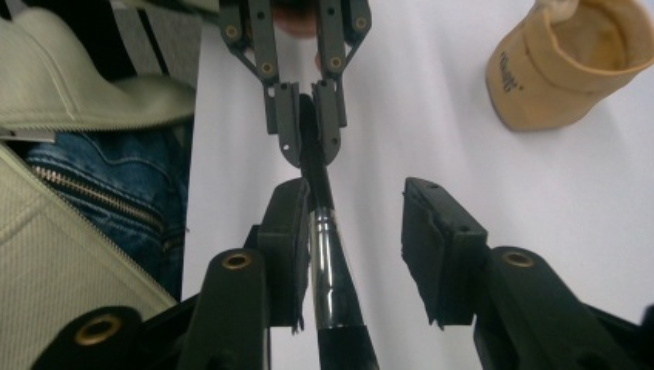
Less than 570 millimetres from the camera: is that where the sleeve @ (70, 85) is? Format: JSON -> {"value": true}
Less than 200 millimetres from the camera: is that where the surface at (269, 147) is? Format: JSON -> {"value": false}
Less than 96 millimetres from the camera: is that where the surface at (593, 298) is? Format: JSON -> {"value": false}
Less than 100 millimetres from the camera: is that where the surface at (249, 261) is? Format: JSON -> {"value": true}
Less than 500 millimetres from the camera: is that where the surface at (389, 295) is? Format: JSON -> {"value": true}
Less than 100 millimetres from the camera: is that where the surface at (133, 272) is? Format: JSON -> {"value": false}
